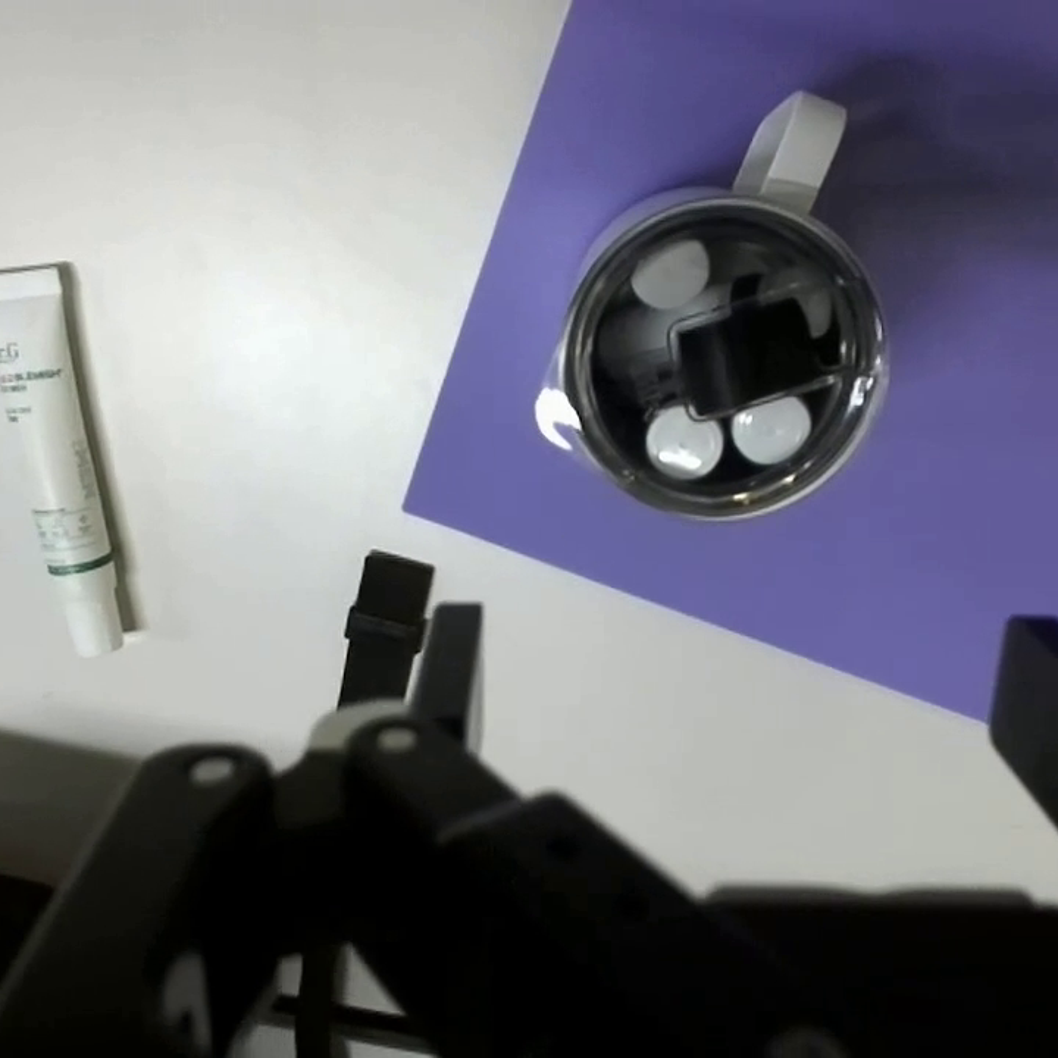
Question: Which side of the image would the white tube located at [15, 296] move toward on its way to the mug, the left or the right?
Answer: Right.

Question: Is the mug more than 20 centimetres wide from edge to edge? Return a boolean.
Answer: False

